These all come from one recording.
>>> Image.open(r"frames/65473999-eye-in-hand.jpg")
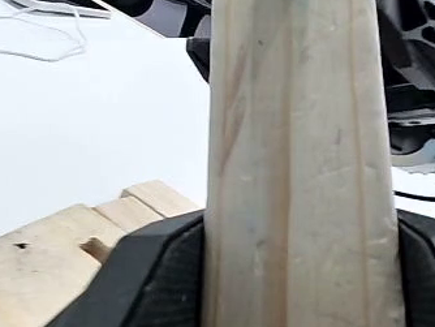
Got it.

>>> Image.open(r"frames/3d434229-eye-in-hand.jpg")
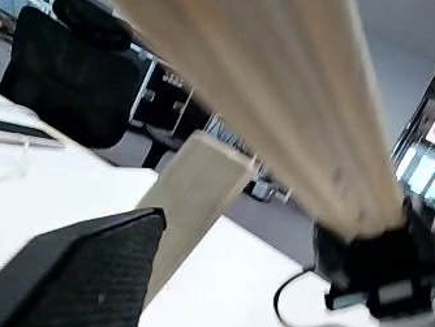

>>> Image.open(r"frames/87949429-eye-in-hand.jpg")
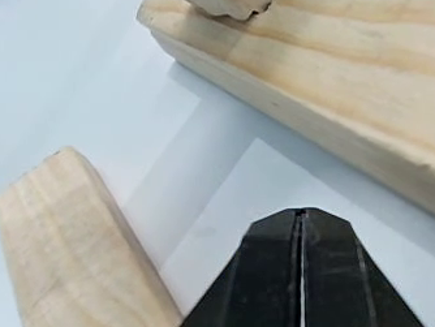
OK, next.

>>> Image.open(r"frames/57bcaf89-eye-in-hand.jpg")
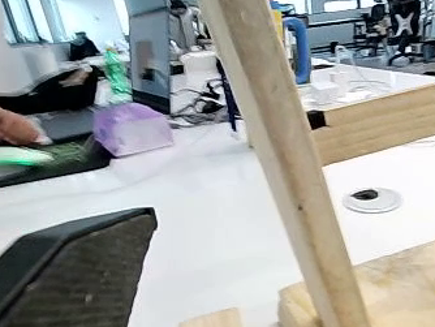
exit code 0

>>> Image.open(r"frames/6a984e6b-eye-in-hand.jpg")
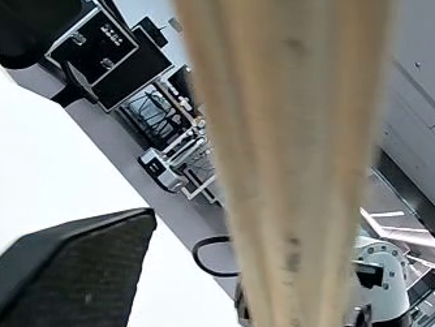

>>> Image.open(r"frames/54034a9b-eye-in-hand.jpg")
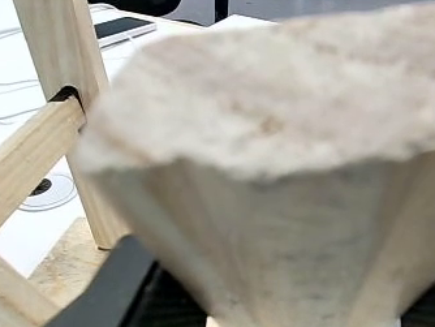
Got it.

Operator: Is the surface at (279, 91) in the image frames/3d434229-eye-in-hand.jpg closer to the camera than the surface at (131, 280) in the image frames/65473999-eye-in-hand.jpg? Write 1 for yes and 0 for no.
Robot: 0
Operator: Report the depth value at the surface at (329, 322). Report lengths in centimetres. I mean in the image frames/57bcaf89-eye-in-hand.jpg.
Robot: 17.8
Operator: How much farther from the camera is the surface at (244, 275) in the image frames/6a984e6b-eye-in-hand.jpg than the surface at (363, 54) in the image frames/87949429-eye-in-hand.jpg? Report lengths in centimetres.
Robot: 4.8
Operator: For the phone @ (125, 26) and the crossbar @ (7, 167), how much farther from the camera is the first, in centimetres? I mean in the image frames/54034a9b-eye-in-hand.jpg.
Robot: 60.1
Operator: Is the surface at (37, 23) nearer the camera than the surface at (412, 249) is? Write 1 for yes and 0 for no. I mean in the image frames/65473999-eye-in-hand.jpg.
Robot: 0
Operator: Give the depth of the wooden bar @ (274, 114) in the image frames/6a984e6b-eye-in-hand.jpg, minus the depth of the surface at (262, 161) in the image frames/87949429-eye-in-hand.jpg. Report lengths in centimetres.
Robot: -4.4
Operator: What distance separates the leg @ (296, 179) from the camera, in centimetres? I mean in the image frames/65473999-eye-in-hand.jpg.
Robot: 8.3
